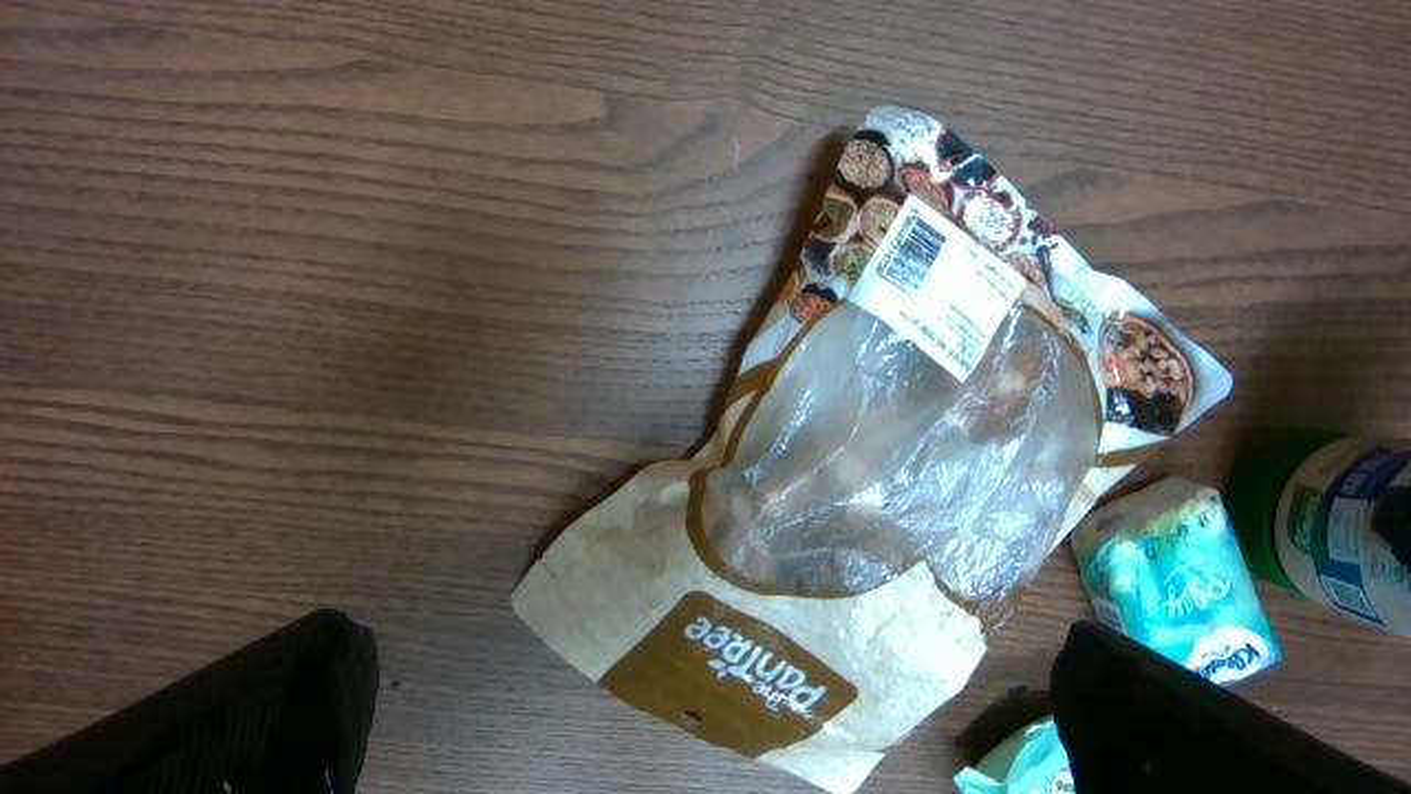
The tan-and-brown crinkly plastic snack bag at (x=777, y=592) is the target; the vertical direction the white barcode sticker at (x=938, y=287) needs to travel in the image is down.
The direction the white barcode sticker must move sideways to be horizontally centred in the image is left.
